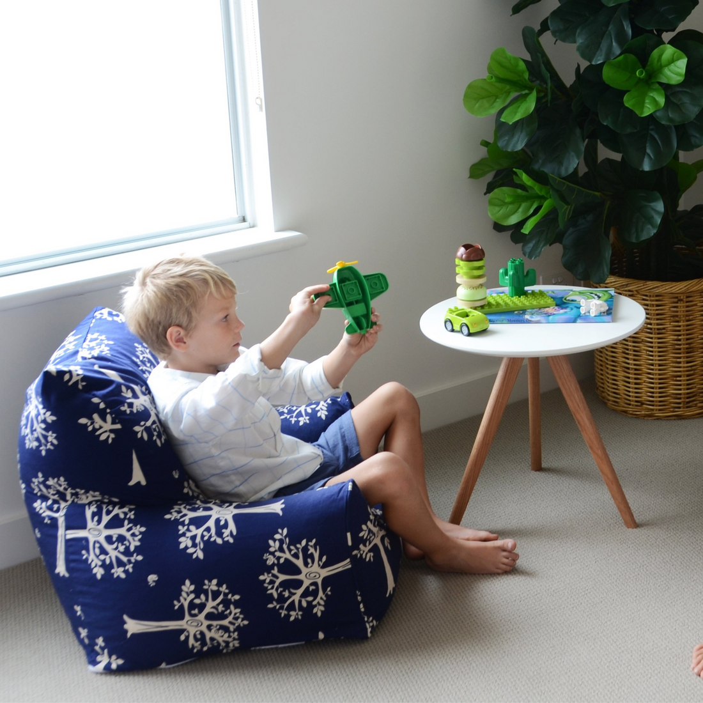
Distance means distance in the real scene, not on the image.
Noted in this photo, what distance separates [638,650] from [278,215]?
1353mm

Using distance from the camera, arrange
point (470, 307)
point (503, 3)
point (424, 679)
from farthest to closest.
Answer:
point (503, 3), point (470, 307), point (424, 679)

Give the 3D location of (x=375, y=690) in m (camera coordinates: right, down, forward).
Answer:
(0.05, 0.64, 1.49)

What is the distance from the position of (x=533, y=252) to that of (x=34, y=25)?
4.73 ft

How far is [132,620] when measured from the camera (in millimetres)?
1512

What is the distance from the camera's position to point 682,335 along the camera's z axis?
2357 mm

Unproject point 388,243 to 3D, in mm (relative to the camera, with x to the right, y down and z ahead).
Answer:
(109, -320, 2357)

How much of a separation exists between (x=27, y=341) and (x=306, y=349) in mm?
755

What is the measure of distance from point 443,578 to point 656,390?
1.06 metres

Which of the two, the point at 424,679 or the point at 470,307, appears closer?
the point at 424,679

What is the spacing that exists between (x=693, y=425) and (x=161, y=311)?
67.0 inches

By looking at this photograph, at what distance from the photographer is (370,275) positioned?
1.63 metres

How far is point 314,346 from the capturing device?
2.29m

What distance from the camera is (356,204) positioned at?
2.27 m

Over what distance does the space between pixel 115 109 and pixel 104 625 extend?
4.15 feet

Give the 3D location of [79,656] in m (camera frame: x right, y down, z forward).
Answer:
(-0.56, 0.63, 1.64)

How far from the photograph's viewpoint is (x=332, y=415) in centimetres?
197

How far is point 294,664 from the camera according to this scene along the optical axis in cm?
157

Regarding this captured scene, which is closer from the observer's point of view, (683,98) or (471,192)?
(683,98)

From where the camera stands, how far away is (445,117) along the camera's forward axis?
2.37 meters

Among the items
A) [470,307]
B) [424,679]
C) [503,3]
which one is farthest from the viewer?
[503,3]

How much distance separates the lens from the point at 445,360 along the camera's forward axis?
2.57 m
